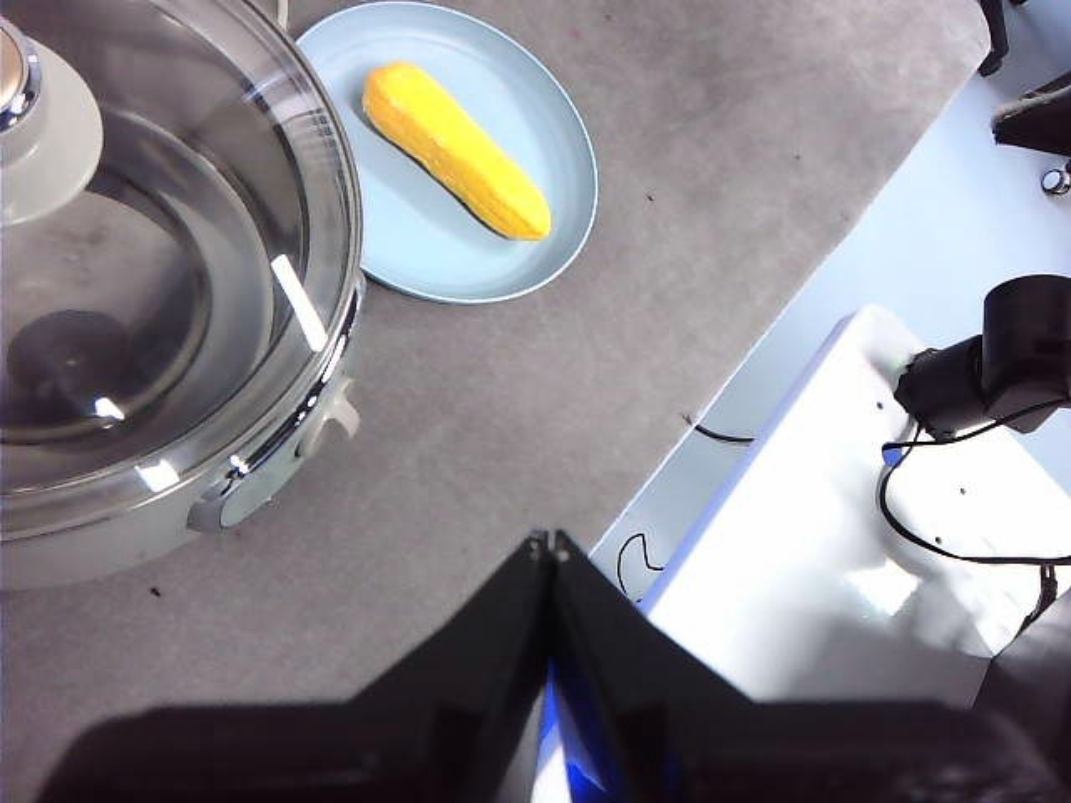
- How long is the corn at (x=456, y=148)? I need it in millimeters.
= 135
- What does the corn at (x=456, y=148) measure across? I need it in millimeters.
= 40
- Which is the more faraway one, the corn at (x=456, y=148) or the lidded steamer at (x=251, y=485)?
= corn
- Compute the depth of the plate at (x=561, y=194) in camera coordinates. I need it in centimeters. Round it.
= 49
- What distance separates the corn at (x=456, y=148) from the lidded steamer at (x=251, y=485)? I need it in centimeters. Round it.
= 24
